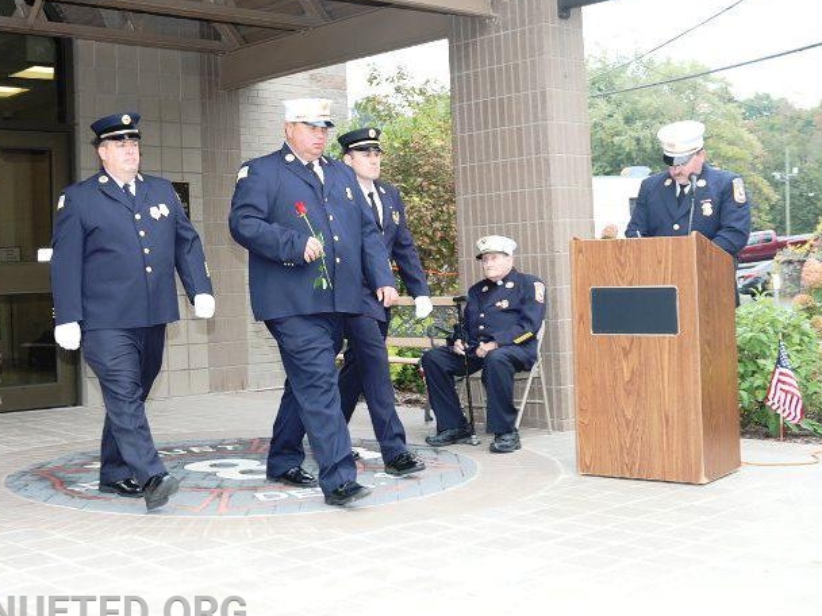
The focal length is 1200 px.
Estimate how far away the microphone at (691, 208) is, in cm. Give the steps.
Opposite edges: (691, 176), (690, 235)
Actual span parallel to the image plane ≈ 31.2 cm
Span in pixels = √((691 − 690)² + (235 − 176)²) = 59 px
Distance from the camera = focal length × actual span ÷ span in pixels = 1200 × 31.2 ÷ 59 = 634.6 cm
